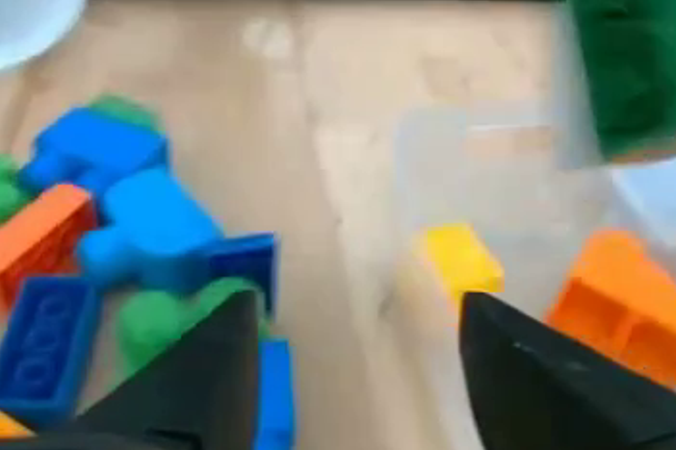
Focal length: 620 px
If the image gets a direction arrow showing which way the gripper must move to reach the orange block at (27, 245), does it point right or left? -> left
If I exchange the positions of the yellow block at (465, 264) and the orange block at (27, 245), which way does the orange block at (27, 245) travel in this photo, right or left? -> right
If this photo were flipped top-to-bottom, on which side of centre would the yellow block at (465, 264) be: left or right? -> right
